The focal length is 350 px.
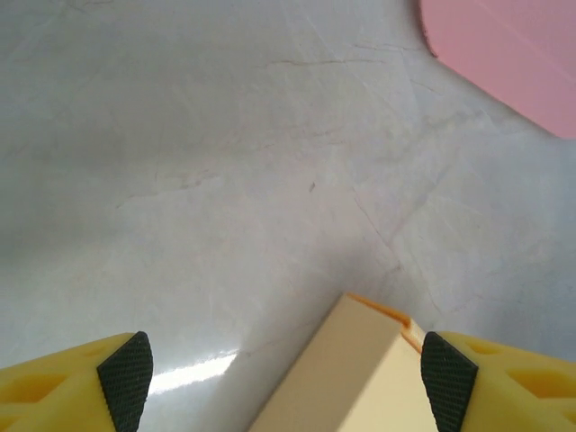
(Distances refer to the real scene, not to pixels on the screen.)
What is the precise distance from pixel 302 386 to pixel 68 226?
4.62 inches

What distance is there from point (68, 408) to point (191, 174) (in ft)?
0.298

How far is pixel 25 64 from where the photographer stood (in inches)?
4.20

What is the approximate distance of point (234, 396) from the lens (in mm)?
158

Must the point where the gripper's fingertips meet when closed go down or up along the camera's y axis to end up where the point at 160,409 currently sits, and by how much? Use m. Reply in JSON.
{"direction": "down", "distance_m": 0.043}

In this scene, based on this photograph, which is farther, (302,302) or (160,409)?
(302,302)

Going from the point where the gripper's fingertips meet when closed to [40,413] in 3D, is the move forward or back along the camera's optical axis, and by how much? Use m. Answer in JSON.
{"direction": "back", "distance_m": 0.037}

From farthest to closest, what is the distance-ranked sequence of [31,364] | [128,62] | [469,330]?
[469,330] → [128,62] → [31,364]

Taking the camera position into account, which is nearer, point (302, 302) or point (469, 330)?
point (302, 302)

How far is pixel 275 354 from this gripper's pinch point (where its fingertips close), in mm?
79

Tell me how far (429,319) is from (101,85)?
213 mm

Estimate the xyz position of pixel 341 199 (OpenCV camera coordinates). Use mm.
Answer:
(29, -9, 173)

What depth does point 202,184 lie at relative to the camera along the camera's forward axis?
139 mm

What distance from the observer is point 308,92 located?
156 millimetres

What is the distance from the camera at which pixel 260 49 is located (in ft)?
0.468

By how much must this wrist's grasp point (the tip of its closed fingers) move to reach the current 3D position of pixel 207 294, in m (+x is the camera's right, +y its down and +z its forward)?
(-0.032, -0.003, 0.053)

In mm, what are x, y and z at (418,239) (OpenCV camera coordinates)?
(78, 13, 204)

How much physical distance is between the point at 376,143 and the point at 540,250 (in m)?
0.196

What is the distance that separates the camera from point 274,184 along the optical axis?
0.504 ft

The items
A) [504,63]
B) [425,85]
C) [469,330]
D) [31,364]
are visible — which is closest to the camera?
[31,364]

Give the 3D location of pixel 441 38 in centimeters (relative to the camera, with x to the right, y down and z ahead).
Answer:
(8.4, -9.5, 18.6)

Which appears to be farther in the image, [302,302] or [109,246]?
[302,302]

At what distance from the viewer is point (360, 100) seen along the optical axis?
171 mm

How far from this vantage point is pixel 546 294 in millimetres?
292

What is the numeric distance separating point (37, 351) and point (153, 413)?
0.051 m

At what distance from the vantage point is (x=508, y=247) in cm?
25.3
